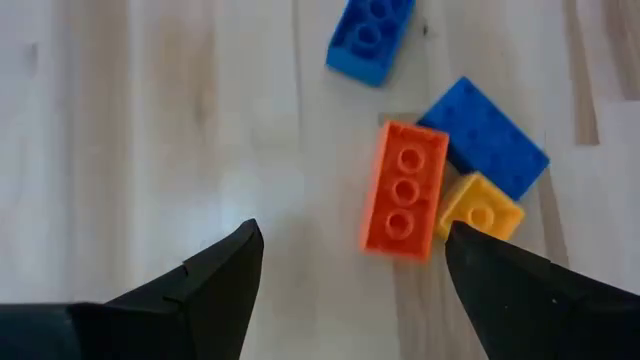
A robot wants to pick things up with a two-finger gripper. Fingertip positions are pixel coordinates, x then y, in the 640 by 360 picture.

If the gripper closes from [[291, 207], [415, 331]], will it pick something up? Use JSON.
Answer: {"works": false, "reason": "slips"}

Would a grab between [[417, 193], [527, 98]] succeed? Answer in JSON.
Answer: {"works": false, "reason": "finger_hits_object"}

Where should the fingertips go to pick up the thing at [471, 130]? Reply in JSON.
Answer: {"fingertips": [[371, 126], [490, 244]]}

